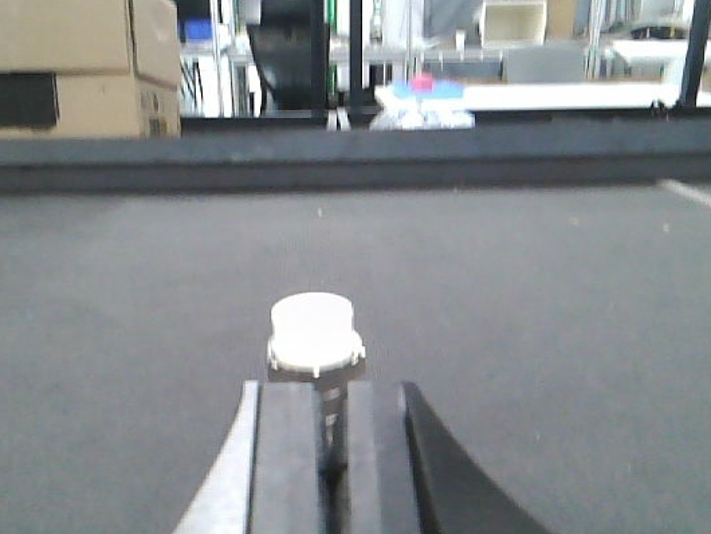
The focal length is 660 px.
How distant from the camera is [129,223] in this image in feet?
2.593

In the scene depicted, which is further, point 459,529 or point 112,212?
point 112,212

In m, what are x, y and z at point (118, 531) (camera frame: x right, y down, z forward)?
(-0.116, 0.129, 0.326)

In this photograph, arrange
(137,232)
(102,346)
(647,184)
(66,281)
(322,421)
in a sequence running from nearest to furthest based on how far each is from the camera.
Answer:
(322,421), (102,346), (66,281), (137,232), (647,184)

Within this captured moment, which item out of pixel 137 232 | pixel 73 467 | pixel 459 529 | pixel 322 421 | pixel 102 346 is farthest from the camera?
pixel 137 232

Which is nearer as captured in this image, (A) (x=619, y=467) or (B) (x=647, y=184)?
(A) (x=619, y=467)

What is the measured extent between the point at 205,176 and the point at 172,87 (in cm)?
26.0

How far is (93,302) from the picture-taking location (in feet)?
1.906

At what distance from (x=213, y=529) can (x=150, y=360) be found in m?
0.428

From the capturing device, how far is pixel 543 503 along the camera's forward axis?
34.8cm

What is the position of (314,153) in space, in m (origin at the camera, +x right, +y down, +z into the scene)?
(-0.057, -0.158, 0.920)

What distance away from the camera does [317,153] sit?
3.020 feet

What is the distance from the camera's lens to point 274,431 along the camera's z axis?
0.099m

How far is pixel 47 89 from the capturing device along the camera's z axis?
89.0 centimetres

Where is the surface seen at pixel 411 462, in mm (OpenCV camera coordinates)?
(8, 28, 95)

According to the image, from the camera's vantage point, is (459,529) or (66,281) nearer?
(459,529)

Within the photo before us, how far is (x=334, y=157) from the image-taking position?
0.924 m

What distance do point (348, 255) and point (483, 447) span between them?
0.326 metres

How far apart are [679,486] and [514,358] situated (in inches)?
5.73

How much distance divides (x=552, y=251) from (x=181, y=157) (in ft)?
1.669

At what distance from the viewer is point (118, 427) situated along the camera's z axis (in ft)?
1.337

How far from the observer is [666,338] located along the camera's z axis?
1.692ft

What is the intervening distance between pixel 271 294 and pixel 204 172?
0.384 meters
